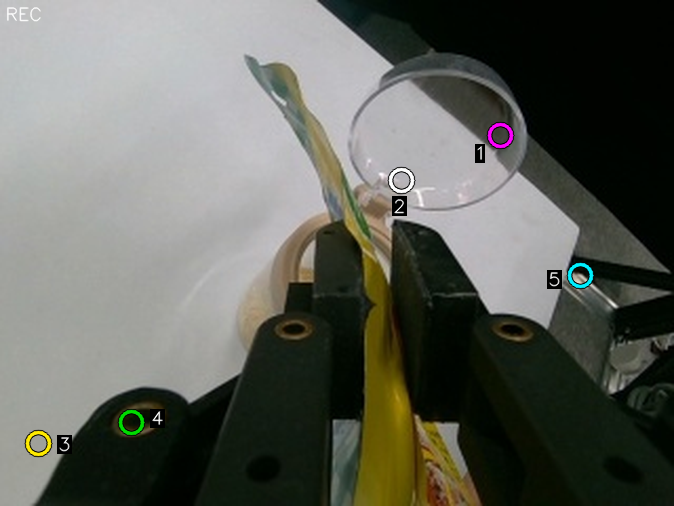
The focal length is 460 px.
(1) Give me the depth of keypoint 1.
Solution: Approx. 20.5 cm
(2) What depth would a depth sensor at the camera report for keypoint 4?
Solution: Approx. 6.0 cm
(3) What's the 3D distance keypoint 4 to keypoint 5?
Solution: Approx. 168.2 cm
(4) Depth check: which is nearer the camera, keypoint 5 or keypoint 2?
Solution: Keypoint 2
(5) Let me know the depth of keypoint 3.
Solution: Approx. 23.0 cm
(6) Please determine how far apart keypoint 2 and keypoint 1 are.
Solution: Approx. 5.3 cm
